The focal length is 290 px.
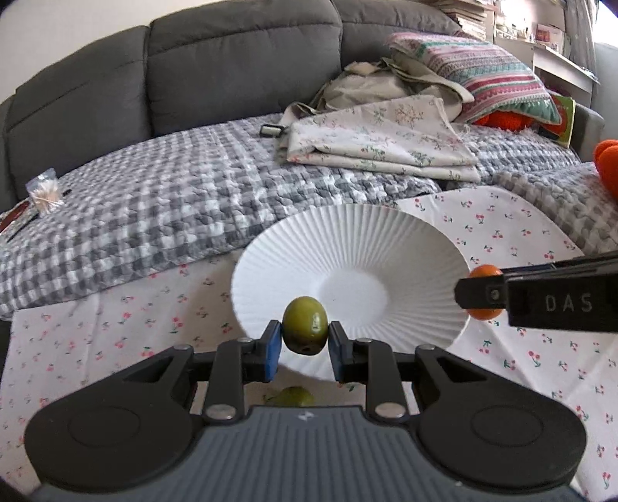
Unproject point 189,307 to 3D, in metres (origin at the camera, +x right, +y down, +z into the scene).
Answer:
(-0.119, 0.050, 0.279)

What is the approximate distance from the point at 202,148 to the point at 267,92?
301 millimetres

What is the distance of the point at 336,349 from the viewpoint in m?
0.114

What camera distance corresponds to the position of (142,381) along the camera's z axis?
0.244ft

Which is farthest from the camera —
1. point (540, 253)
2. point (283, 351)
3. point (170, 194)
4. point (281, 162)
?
point (281, 162)

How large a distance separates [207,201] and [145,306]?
15.0cm

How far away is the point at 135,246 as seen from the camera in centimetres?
31.4

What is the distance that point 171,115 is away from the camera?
665 mm

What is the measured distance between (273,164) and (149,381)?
36.4 cm

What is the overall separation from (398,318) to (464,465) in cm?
20.7

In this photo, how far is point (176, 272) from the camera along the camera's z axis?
1.043ft

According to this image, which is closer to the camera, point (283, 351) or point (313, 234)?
point (283, 351)

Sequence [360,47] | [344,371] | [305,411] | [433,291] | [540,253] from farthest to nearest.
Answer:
[360,47] > [540,253] > [433,291] > [344,371] > [305,411]

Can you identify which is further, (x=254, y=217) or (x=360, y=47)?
(x=360, y=47)

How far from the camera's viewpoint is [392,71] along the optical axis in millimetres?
586

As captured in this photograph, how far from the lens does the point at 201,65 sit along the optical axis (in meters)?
0.623

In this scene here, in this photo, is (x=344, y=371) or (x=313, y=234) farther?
(x=313, y=234)

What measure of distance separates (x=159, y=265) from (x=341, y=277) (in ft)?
0.703

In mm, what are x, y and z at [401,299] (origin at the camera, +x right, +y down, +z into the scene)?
(90, 37, 256)

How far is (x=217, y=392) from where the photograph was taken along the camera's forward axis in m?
0.069

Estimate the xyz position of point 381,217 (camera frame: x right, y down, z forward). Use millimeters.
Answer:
(85, -47, 312)

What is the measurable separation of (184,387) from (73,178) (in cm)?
76.9

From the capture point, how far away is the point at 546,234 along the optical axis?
0.276 m
